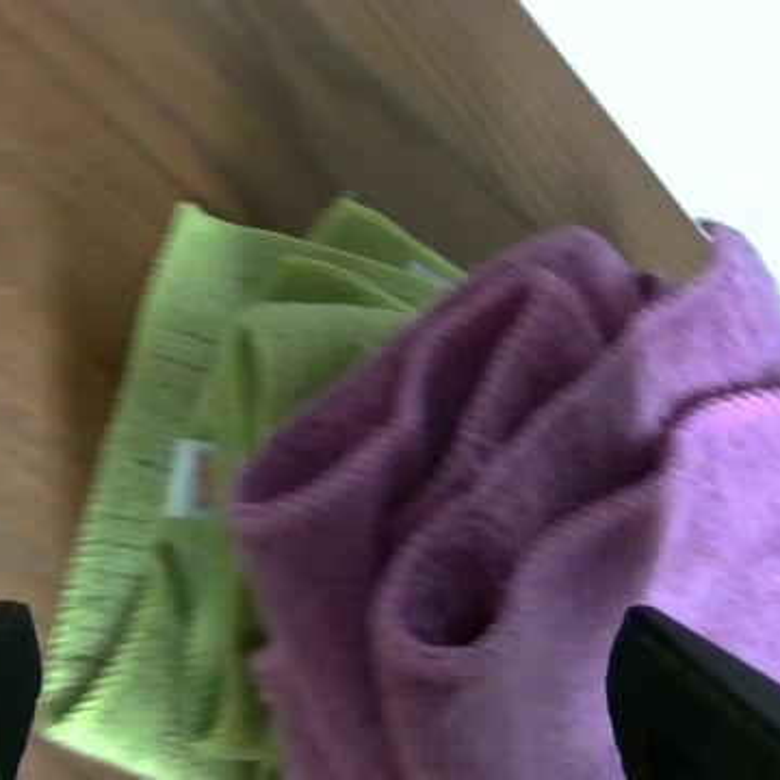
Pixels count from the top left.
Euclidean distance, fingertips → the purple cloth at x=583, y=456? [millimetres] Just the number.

69

